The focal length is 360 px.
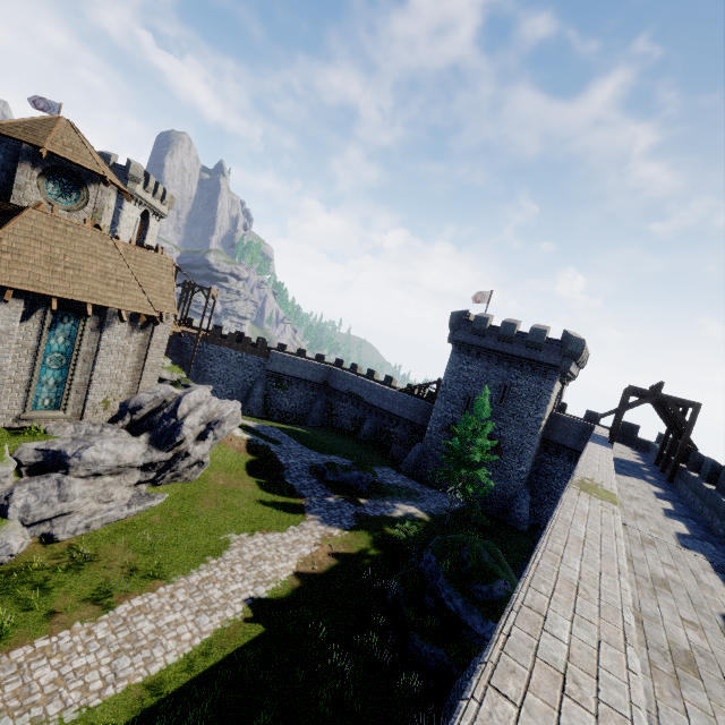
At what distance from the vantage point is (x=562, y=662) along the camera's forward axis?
8.78 ft

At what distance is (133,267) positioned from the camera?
2059 centimetres

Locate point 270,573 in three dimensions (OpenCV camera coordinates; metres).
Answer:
(-4.35, 9.95, 17.08)

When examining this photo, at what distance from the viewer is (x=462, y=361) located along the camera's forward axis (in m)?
35.7

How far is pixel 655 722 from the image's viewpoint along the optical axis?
3.68 metres

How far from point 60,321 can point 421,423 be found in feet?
108

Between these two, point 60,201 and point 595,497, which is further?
point 60,201

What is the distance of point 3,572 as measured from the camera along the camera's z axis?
12.8 metres

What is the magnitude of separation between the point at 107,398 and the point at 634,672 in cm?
2090

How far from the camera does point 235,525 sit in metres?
19.6

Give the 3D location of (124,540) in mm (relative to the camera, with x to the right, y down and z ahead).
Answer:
(-10443, 7813, 15875)

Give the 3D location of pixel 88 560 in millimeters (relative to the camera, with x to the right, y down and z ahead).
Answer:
(-10872, 7856, 14406)

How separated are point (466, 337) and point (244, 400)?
97.0ft

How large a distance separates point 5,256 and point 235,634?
16838 millimetres

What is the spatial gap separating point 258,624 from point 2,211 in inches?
806

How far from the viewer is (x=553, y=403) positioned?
3338cm

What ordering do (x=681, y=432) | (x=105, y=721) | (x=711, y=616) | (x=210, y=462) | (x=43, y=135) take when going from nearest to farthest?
(x=711, y=616)
(x=105, y=721)
(x=43, y=135)
(x=681, y=432)
(x=210, y=462)

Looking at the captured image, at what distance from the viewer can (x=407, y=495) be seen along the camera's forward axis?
3097 cm

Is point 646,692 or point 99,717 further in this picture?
point 99,717

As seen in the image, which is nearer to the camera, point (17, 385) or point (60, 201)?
point (17, 385)

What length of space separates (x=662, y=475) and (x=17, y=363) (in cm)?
3245

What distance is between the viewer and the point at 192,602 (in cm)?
1431

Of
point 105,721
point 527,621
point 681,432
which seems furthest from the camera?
point 681,432
